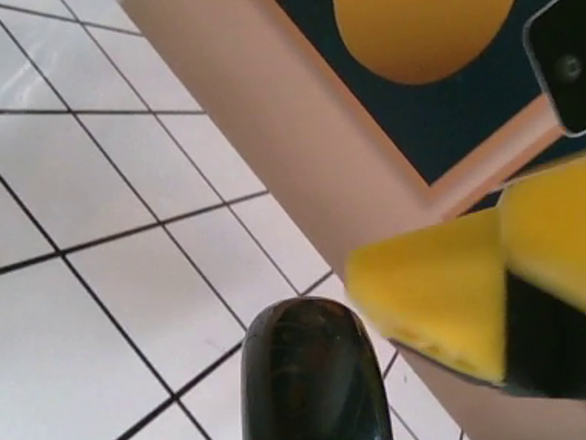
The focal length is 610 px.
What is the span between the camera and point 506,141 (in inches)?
23.46

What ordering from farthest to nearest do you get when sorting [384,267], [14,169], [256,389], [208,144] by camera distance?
[208,144] > [14,169] > [384,267] > [256,389]

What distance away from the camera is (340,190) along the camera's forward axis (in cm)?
65.8

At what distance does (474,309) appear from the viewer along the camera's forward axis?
0.619ft

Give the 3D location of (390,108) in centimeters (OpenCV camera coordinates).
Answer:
(10.0, -11.2, 63.1)

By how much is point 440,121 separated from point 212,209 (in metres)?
0.26

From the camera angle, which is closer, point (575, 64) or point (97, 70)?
point (575, 64)

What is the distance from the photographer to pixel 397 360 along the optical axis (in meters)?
0.57

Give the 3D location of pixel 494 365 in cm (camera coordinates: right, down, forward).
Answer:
(6.4, 4.6, 18.7)

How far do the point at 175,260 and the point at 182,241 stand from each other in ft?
0.08

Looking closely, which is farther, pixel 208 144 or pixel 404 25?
pixel 404 25

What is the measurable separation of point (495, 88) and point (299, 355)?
0.57m

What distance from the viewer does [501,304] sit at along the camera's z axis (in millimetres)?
192

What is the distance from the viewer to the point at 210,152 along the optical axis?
56.3 centimetres

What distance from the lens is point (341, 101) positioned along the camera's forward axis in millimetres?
646

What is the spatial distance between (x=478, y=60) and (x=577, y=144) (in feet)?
0.40

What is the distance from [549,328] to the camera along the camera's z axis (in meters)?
0.20

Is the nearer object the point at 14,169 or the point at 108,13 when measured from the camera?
the point at 14,169

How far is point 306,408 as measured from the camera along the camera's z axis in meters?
0.07

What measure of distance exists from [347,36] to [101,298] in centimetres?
41.1

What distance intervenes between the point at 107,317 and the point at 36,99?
173 mm

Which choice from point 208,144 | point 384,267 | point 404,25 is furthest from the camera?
point 404,25

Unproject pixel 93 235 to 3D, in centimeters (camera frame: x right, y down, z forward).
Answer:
(-11.8, 1.0, 36.6)
